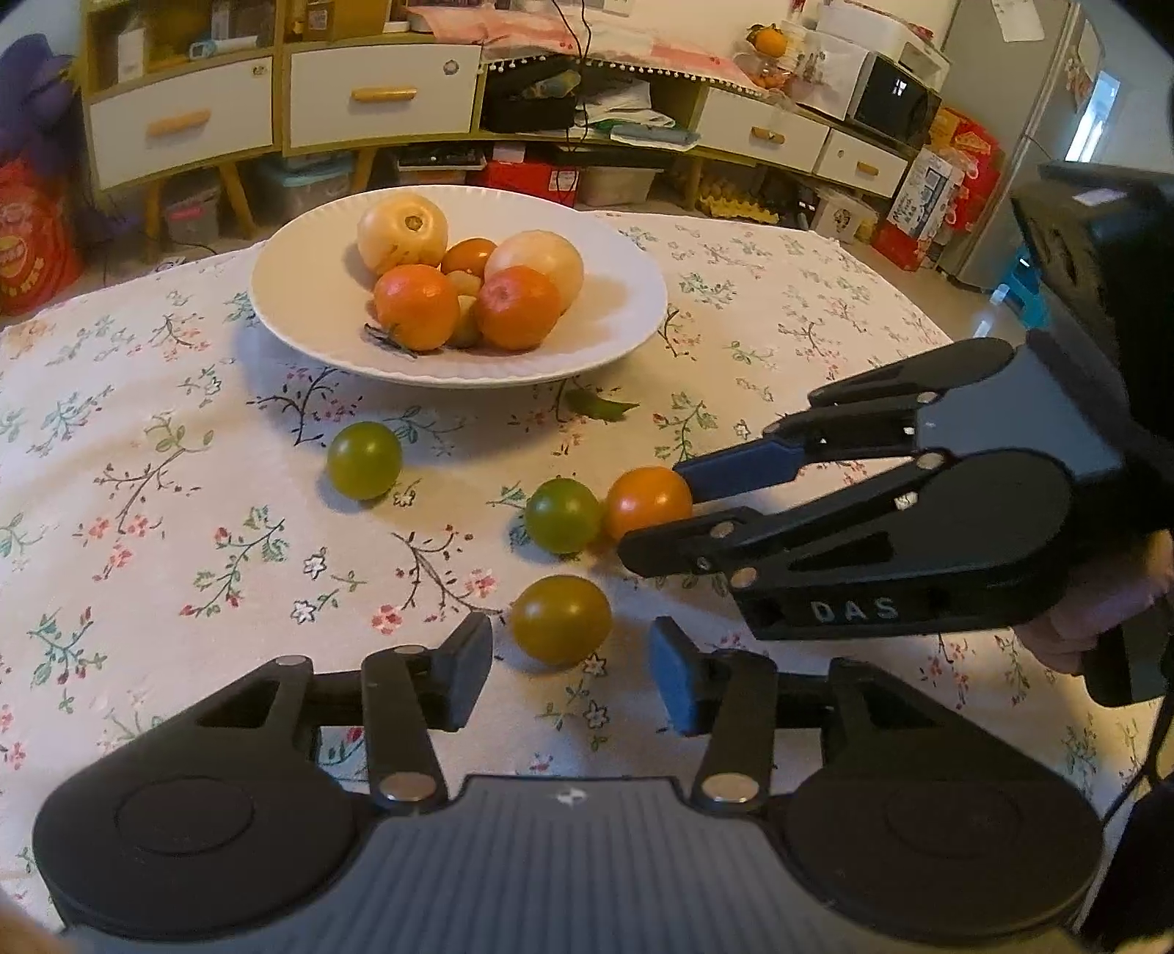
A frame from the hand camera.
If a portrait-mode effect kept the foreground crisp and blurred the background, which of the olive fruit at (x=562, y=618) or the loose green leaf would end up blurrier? the loose green leaf
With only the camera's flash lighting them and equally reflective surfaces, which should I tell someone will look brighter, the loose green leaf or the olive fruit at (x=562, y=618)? the olive fruit
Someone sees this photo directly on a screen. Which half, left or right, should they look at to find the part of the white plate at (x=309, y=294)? left
